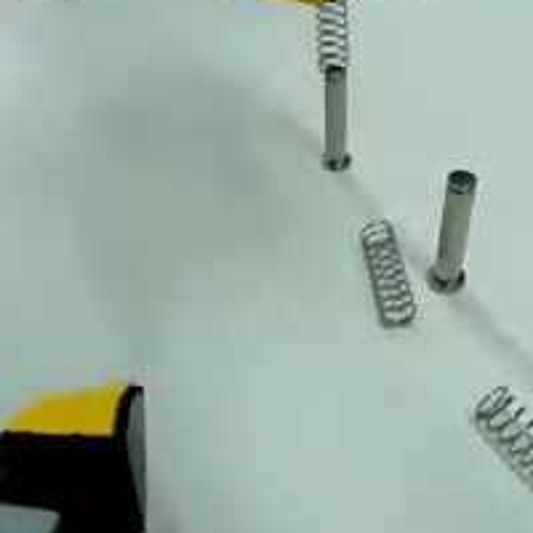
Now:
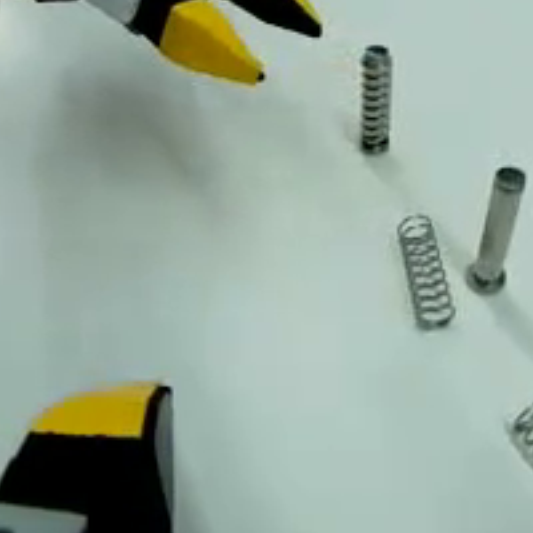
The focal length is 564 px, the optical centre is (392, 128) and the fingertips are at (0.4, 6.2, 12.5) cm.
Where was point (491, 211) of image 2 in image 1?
[446, 214]
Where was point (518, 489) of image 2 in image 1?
[486, 479]
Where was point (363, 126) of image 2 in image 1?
[325, 140]
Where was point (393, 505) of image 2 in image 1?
[364, 493]
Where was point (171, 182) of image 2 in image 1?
[146, 188]
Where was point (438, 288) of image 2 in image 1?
[400, 289]
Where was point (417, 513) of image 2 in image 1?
[387, 500]
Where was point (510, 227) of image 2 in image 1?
[465, 228]
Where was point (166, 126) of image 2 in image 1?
[143, 135]
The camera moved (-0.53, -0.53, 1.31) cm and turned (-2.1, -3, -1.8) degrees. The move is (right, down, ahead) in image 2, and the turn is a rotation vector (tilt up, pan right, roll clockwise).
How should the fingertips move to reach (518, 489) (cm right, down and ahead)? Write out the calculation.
Same point in image 1: (486, 479)
Lens distortion: too large to triangulate
Depth by eye ≈ 15.3 cm
Right of the camera ≈ 4.1 cm
Down from the camera ≈ 11.8 cm
From the fingertips = (right, down, depth) - fingertips = (4.1, 11.8, 15.3) - (0.4, 6.2, 12.5) = (3.7, 5.6, 2.8) cm
Between the fingers? no
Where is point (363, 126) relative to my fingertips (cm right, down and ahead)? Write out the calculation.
Same point in image 1: (325, 140)
Lens distortion: small
With the camera's turn undone = (325, 140) rotated by (2.1, 3, 1.8) degrees = (355, 118)
Shift in x = 355 - 363 = -8 px, too small to triangulate
Depth by eye ≈ 29.2 cm
Right of the camera = (x - centre x) * depth / focal length = (363 - 392) * 29.2 / 564 = -1.5 cm
Down from the camera = (y - centre y) * depth / focal length = (126 - 128) * 29.2 / 564 = -0.1 cm
From the fingertips = (right, down, depth) - fingertips = (-1.5, -0.1, 29.2) - (0.4, 6.2, 12.5) = (-1.9, -6.3, 16.7) cm
Between the fingers? no
